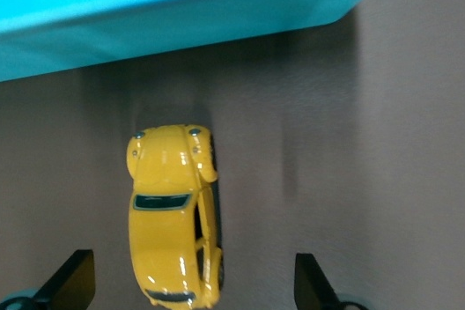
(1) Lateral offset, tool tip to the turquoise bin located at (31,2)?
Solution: Just about 10.4 cm to the left.
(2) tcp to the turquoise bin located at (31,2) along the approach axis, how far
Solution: 5.7 cm in the pointing direction.
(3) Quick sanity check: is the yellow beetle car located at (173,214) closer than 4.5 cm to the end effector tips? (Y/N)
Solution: Y.
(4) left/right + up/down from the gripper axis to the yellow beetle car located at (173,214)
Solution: The gripper should go 1.1 cm to the left and 2.6 cm up.
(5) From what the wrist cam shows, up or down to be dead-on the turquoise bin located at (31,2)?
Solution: Move the hand up.
